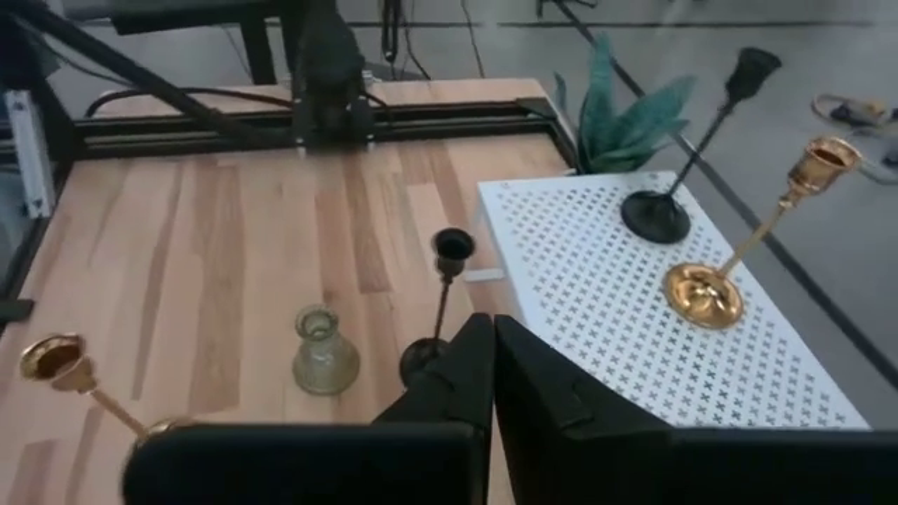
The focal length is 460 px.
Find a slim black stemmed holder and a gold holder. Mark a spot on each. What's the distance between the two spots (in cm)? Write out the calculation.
Slim black stemmed holder: pixel (653, 215), depth ~ 43.7 cm
Gold holder: pixel (703, 295), depth ~ 38.5 cm
Offset in the image plane ~ 7.5 cm
Depth offset = 43.7 - 38.5 = 5.2 cm
Total distance = sqrt(offset in the image plane**2 + depth offset**2) = sqrt(7.5**2 + 5.2**2) = 9.1 cm
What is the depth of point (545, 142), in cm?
78.1
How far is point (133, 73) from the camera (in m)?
0.57
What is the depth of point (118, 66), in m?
0.56
